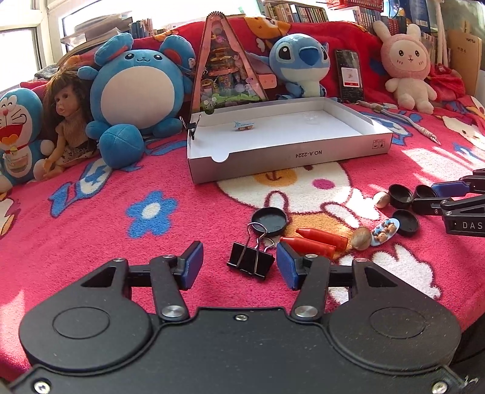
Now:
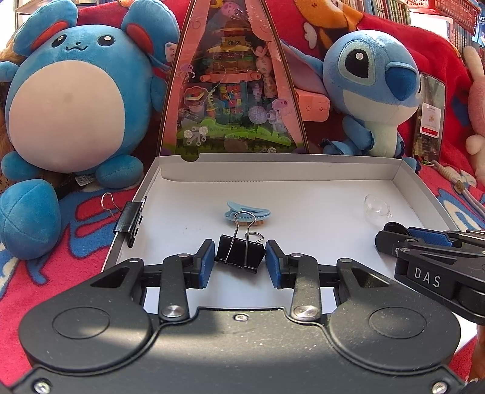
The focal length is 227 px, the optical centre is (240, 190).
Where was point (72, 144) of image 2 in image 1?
[147, 108]
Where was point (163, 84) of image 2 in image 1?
[189, 80]
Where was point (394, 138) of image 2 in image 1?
[317, 87]
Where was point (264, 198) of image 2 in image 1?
[250, 123]
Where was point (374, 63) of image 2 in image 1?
[292, 50]
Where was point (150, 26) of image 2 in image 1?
[179, 50]
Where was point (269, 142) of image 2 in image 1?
[248, 100]
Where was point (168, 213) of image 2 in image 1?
[205, 133]
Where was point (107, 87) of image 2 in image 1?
[165, 79]
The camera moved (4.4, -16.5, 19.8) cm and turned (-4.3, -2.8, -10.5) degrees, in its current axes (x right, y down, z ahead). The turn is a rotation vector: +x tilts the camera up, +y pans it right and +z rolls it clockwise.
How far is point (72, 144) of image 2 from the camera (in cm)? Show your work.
In image 1: (147, 108)
Lens distortion: too large to triangulate
Depth by eye ≈ 17.6 cm
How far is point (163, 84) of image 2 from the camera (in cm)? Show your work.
In image 1: (189, 80)
Lens distortion: too large to triangulate
Depth by eye ≈ 22.0 cm
